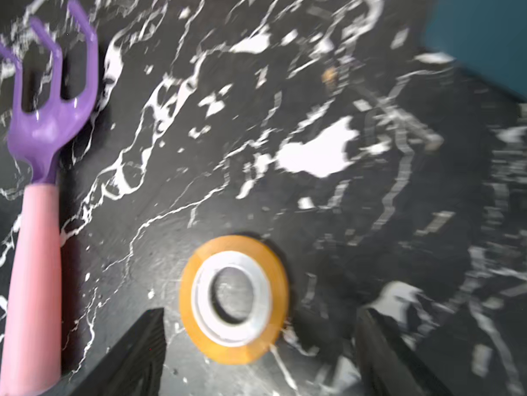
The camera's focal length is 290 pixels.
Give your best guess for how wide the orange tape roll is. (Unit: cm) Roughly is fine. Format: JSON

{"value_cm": 5}

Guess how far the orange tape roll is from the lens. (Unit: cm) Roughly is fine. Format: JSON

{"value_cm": 13}

